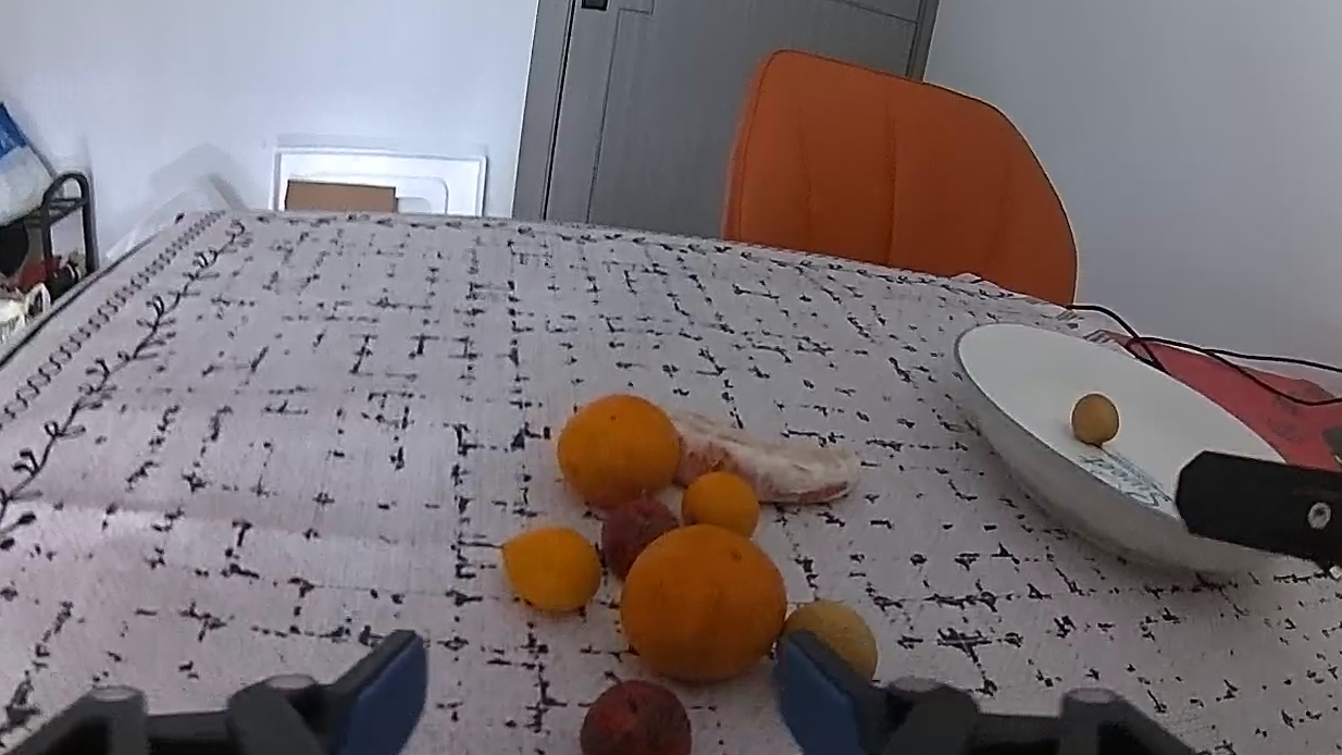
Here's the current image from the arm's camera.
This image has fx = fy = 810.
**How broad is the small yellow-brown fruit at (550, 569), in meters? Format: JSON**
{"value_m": 0.024}

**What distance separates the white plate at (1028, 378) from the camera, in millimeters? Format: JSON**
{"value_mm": 384}

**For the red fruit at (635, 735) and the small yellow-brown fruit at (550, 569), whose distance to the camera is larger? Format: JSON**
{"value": "small yellow-brown fruit"}

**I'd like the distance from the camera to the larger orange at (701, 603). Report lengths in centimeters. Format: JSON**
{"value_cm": 19.1}

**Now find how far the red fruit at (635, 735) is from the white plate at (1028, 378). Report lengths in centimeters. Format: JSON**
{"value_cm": 32.1}

